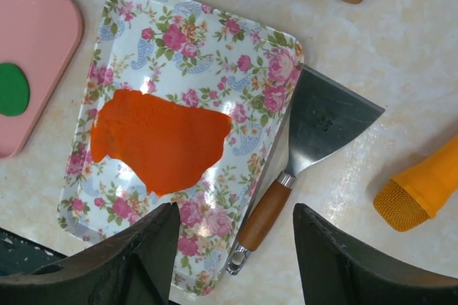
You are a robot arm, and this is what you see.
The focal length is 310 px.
> If the camera pans left, will the pink tray near (23, 25) drift toward the middle of the frame?
yes
> Panning which way, left or right, would be sensible if you want the pink tray near (23, 25) centred in the shot?
left
